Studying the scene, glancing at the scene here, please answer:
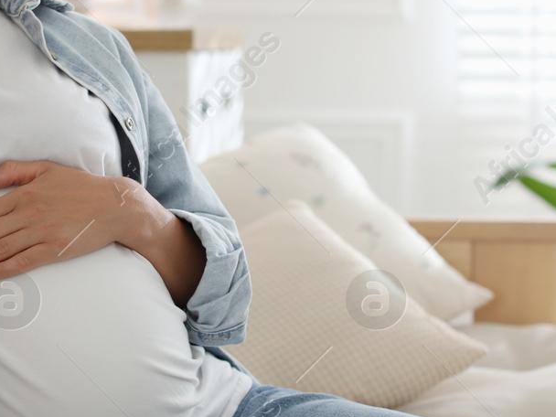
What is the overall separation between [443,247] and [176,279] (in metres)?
1.01

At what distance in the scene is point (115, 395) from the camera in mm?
1069

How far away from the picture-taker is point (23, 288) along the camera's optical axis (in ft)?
3.48

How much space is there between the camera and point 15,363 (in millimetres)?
1041

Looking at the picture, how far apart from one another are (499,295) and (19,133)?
4.25ft

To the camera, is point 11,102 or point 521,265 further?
point 521,265

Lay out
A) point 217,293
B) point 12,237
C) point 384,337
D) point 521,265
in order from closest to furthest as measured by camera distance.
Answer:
point 12,237, point 217,293, point 384,337, point 521,265

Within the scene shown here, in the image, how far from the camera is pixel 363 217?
6.76 ft

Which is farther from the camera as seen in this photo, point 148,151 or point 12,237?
point 148,151

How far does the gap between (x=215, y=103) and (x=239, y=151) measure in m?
0.41

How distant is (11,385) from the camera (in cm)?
105

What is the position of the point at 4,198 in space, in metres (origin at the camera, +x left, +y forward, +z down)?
(0.27, 1.07, -0.01)

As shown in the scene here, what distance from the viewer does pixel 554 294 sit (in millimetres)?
2180

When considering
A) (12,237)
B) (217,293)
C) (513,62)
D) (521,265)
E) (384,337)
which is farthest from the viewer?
(513,62)

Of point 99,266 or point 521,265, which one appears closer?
point 99,266

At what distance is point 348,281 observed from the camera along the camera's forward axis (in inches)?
71.8

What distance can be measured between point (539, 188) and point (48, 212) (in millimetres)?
2179

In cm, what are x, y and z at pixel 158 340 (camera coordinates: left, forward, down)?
(12, 113, 13)

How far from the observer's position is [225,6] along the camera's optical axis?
3.47 meters

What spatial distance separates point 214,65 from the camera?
246cm

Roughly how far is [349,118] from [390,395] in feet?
6.19

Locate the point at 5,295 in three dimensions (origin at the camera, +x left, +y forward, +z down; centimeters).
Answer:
(27, 105, 9)

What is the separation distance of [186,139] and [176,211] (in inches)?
36.0
